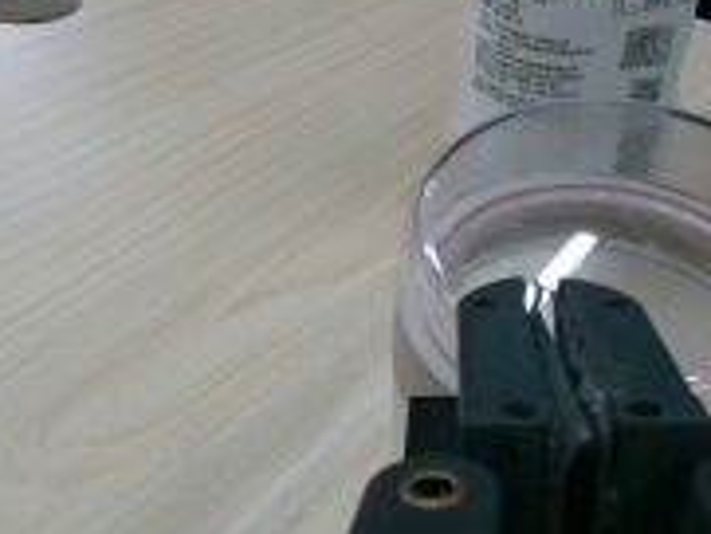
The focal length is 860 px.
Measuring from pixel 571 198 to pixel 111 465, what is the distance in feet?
0.48

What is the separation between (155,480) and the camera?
0.24 metres

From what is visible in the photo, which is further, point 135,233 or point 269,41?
point 269,41

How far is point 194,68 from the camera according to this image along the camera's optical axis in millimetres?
425

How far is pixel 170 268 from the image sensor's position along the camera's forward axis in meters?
0.31

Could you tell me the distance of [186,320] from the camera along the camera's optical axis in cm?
28.6

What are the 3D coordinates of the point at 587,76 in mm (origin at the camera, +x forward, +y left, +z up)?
(272, -76, 62)

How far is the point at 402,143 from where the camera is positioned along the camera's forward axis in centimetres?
37.5

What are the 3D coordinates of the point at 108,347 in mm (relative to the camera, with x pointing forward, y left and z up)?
(276, 75, -25)

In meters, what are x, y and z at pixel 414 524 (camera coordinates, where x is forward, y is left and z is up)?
(0.066, -0.005, -0.020)

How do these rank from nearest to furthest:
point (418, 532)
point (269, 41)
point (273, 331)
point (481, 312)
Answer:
point (418, 532)
point (481, 312)
point (273, 331)
point (269, 41)

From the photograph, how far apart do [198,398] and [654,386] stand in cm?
19.6

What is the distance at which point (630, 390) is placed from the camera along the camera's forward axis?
0.08 metres

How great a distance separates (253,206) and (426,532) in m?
0.28

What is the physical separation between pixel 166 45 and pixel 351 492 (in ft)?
0.95

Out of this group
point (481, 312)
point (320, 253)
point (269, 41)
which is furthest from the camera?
point (269, 41)

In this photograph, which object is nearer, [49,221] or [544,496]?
[544,496]

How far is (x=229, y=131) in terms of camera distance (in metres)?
0.38

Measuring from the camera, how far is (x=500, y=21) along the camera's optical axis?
0.892 ft

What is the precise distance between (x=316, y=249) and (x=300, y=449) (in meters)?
0.09

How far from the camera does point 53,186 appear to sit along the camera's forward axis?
0.34 metres

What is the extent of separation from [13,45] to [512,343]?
0.41 metres

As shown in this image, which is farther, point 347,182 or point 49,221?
point 347,182
